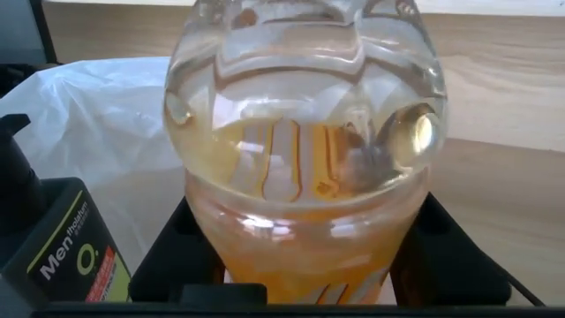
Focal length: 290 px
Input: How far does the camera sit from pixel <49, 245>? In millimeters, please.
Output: 115 mm
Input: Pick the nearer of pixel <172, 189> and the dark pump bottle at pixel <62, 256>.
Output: The dark pump bottle at pixel <62, 256>
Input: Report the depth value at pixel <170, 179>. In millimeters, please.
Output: 243 mm
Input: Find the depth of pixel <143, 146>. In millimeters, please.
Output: 226 mm
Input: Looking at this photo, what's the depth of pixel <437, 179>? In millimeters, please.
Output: 315 mm
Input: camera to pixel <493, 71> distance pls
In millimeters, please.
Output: 345 mm
